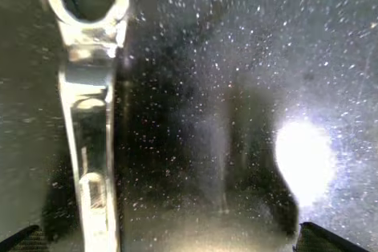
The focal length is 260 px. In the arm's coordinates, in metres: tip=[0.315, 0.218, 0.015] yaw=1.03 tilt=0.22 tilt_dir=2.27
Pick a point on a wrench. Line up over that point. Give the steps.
Wrench: at (94, 160)
Where the gripper would land: (165, 229)
Error right in the image ≈ -0.025 m
Error up in the image ≈ 0.029 m
Image right, in the arm's axes = (cos(yaw), sin(yaw)) = (cos(1.03), sin(1.03)) = (0.515, 0.857)
Image up, in the arm's axes = (-sin(yaw), cos(yaw)) = (-0.857, 0.515)
Move = error right · image right + error up · image up = -0.025 · (0.515, 0.857) + 0.029 · (-0.857, 0.515) = (-0.038, -0.006) m
Goal = tip + move = (0.315, 0.218) + (-0.038, -0.006) = (0.277, 0.212) m
Length of the move = √((-0.038)² + (-0.006)²) = 0.038 m
Already lined up (within 0.02 m)? 0.038 ≥ 0.02, so no
